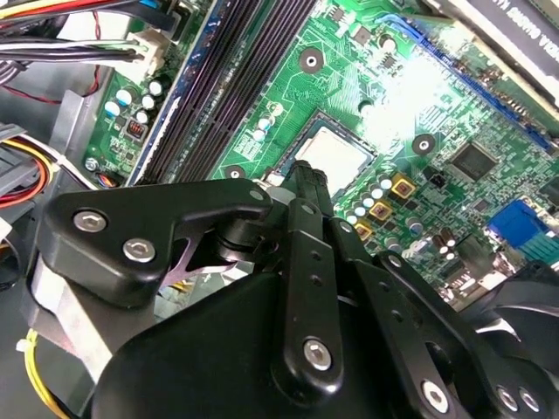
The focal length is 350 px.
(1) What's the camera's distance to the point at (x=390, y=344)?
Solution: around 7.4 centimeters
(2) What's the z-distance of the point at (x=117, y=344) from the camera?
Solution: around 6.5 centimeters
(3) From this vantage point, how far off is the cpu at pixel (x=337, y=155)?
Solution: around 18.7 centimeters
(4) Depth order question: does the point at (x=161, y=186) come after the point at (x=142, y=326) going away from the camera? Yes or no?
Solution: yes
